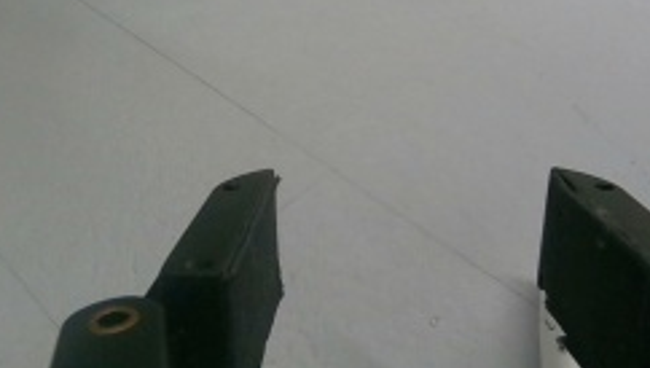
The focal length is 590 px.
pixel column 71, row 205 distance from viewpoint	19 centimetres.
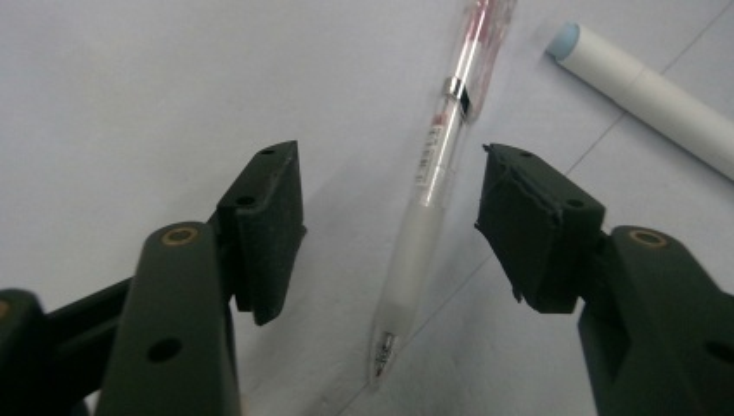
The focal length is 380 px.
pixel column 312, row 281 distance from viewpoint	12 centimetres.
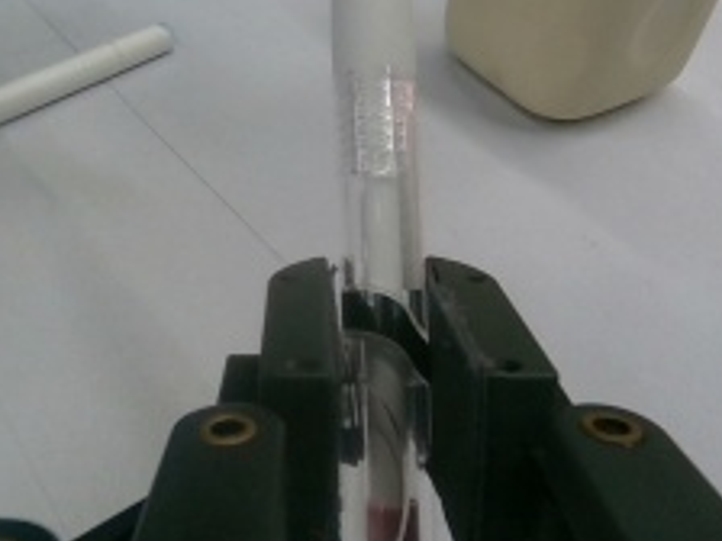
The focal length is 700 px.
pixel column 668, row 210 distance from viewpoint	25 centimetres.
